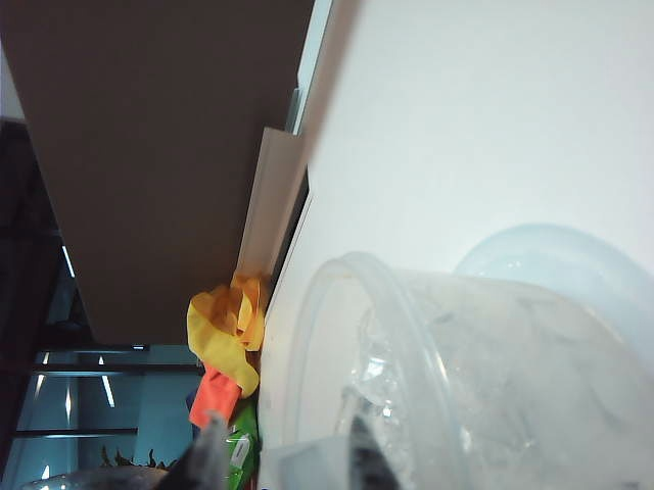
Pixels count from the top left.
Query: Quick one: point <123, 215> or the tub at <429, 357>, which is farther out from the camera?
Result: point <123, 215>
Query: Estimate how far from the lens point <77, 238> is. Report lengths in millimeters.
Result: 771 mm
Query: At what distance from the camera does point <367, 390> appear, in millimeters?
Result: 184 mm
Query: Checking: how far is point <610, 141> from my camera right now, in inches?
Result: 5.7 in
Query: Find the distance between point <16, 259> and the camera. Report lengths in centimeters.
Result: 439.5 cm
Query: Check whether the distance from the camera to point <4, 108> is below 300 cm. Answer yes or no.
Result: yes
